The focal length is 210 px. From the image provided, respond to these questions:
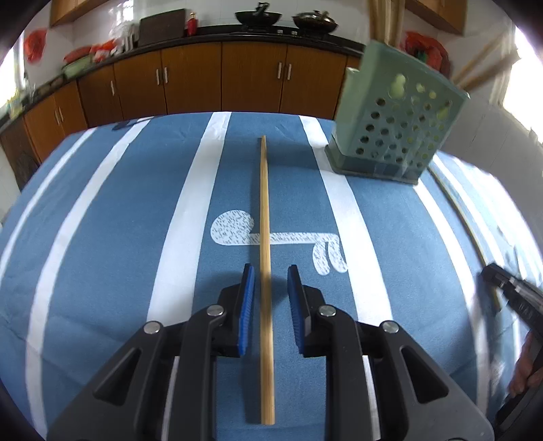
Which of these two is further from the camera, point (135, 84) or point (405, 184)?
point (135, 84)

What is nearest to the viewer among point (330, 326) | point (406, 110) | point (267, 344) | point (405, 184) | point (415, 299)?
point (330, 326)

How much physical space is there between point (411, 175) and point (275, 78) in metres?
1.186

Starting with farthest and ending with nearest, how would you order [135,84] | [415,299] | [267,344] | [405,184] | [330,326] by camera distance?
1. [135,84]
2. [405,184]
3. [415,299]
4. [267,344]
5. [330,326]

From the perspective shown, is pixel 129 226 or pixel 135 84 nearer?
pixel 129 226

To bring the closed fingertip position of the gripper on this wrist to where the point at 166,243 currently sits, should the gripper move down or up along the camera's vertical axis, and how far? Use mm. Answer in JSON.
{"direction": "up", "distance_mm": 19}

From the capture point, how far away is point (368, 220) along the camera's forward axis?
0.572ft

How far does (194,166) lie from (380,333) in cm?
20.4

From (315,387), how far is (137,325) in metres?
0.113

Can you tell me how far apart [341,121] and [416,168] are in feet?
0.372

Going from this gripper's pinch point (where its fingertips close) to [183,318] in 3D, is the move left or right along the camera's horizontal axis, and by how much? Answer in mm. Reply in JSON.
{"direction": "left", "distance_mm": 52}

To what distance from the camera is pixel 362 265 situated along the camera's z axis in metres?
0.144

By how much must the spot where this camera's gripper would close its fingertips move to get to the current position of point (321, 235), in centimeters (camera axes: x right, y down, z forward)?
(4.0, -2.4, 2.8)

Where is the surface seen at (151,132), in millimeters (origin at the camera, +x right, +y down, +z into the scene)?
(-169, -126, 241)

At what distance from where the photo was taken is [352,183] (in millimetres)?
205

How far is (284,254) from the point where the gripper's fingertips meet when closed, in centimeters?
2.1

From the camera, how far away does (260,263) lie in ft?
0.451

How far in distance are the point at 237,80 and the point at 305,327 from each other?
1.353m

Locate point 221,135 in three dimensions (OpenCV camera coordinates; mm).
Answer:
(-62, -107, 239)

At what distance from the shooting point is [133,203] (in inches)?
6.27

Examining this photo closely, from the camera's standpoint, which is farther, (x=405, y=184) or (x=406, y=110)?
(x=405, y=184)

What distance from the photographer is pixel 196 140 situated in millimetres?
230

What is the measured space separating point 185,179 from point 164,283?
0.337 ft

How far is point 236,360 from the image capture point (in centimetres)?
9.7

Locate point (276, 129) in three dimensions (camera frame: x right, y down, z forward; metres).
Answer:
(0.007, -0.123, 0.261)

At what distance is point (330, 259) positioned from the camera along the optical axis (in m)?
0.146

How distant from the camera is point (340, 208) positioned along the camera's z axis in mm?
179
